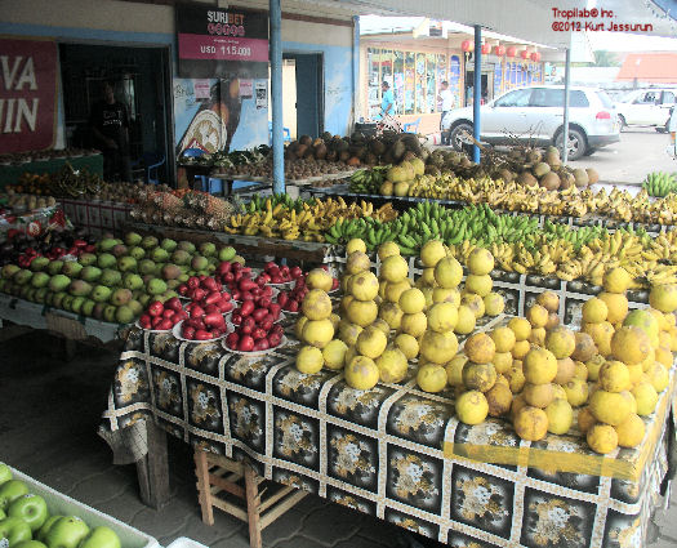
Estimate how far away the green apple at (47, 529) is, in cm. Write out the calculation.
Edge pixels: (56, 514), (38, 540)
Physical span ~ 8.4 cm
Span in pixels = sqrt((56 - 38)**2 + (540 - 514)**2) = 32 px
Focal length ~ 650 px
Distance from the camera = focal length * physical span / span in pixels = 650 * 8.4 / 32 = 170.6 cm
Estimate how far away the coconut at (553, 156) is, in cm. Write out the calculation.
Edge pixels: (553, 146), (553, 167)
Physical span ~ 28.0 cm
Span in pixels = 167 - 146 = 21 px
Distance from the camera = focal length * physical span / span in pixels = 650 * 28.0 / 21 = 866.7 cm
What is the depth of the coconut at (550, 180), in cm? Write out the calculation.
Edge pixels: (539, 182), (560, 182)
Physical span ~ 24.9 cm
Span in pixels = 560 - 539 = 21 px
Distance from the camera = focal length * physical span / span in pixels = 650 * 24.9 / 21 = 770.7 cm
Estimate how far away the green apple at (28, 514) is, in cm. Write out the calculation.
Edge pixels: (10, 503), (44, 522)
Physical span ~ 10.7 cm
Span in pixels = sqrt((44 - 10)**2 + (522 - 503)**2) = 39 px
Distance from the camera = focal length * physical span / span in pixels = 650 * 10.7 / 39 = 178.3 cm
